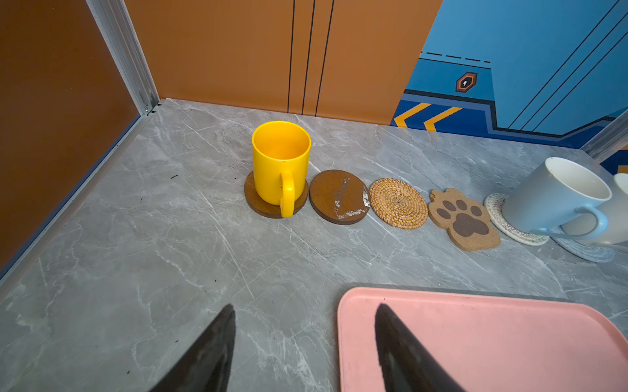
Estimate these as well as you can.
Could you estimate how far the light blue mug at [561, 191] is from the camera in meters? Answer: 0.316m
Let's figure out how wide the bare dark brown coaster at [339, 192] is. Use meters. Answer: 0.103m
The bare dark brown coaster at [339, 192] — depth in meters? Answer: 0.387m
